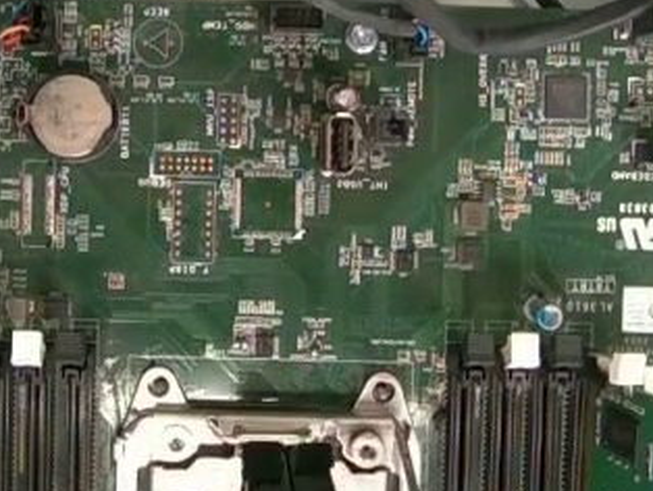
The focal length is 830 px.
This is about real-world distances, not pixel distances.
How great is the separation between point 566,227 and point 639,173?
0.023 metres

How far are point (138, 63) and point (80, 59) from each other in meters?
0.015

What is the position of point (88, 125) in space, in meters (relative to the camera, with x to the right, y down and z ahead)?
(-0.057, -0.029, 0.192)

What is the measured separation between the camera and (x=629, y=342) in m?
0.219

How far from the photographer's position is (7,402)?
20.0 cm

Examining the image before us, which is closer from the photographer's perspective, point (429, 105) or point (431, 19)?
point (431, 19)

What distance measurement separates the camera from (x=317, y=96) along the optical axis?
0.204 metres

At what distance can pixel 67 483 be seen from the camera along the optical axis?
0.206 metres

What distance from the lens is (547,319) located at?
20.8 centimetres

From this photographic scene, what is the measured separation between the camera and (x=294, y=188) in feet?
0.674

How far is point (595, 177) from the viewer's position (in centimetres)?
21.3

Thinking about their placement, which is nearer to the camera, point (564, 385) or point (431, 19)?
point (431, 19)

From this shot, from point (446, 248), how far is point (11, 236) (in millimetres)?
108

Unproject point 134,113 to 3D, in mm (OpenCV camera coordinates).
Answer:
(-48, -33, 199)

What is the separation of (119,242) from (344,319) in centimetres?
5.9

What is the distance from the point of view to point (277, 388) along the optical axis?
0.690ft

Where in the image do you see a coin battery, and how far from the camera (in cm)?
(73,117), 19.2 cm
